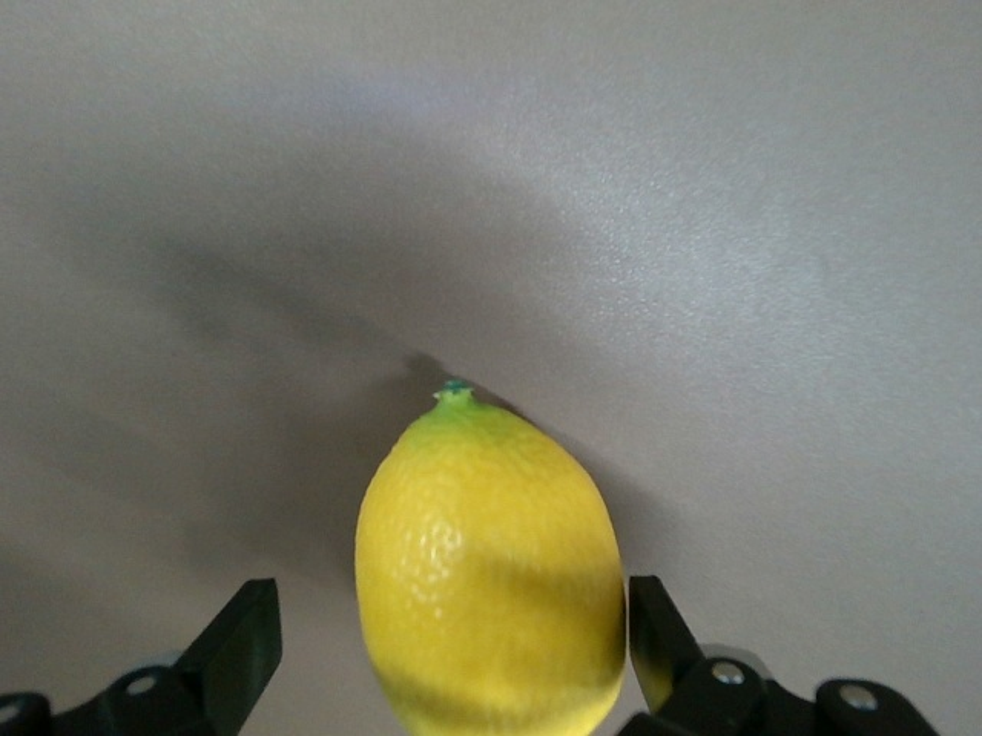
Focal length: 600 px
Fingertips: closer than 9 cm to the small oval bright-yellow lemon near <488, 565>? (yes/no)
yes

